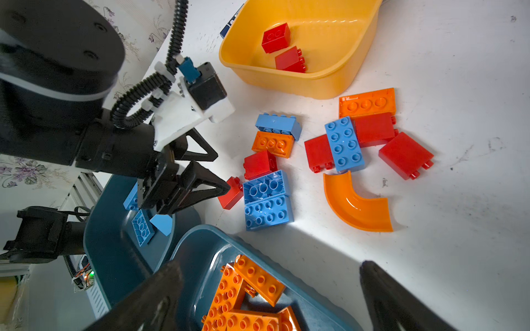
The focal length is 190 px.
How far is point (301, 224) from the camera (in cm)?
24.1
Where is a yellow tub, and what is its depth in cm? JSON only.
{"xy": [332, 26], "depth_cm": 31.2}
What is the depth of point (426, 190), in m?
0.193
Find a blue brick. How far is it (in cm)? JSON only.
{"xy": [348, 159], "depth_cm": 21.9}
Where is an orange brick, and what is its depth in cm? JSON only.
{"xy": [361, 105], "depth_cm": 24.2}
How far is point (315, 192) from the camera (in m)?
0.244
